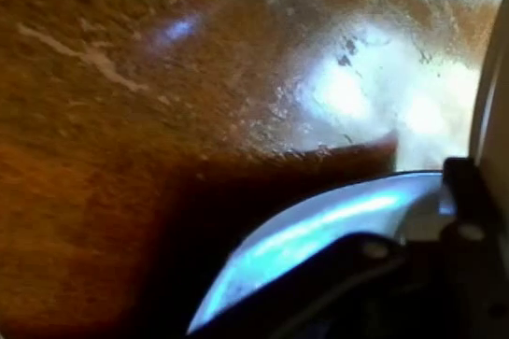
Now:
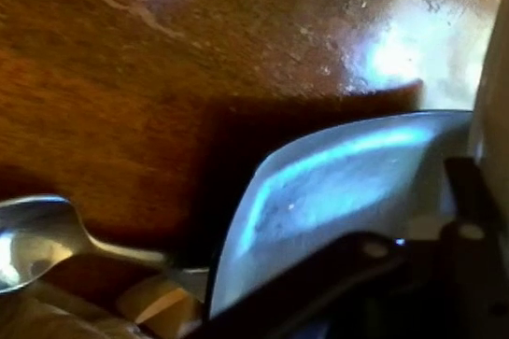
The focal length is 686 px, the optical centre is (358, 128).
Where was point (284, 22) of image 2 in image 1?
[268, 73]
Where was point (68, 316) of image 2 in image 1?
out of view
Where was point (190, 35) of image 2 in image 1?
[157, 89]
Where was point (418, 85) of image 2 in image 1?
[401, 143]
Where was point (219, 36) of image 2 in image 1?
[191, 90]
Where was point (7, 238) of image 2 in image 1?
out of view
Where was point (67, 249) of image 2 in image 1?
out of view
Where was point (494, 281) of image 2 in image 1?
on the gripper
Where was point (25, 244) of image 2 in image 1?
out of view
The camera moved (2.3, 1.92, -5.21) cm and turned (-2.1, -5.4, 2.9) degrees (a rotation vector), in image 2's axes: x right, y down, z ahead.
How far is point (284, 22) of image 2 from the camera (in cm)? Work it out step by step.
Same point in image 1: (268, 73)
Lens distortion: small
With the camera's turn undone = (268, 73) rotated by (2.1, 5.4, -2.9) degrees = (330, 51)
Shift in x = 330 - 284 = 46 px
Pixels from centre = 330 - 358 = -28 px
Depth = (focal length · move right - pixels from centre · move ahead) / shift = (686 · 2.3 - (-28) · (-5.21)) / 46 = (1577.8 - 145.88) / 46 = 1431.92 / 46 = 31.1 cm
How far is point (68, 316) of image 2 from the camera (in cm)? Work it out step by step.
Same point in image 1: out of view, so can't triangulate
Depth ≈ 24.5 cm
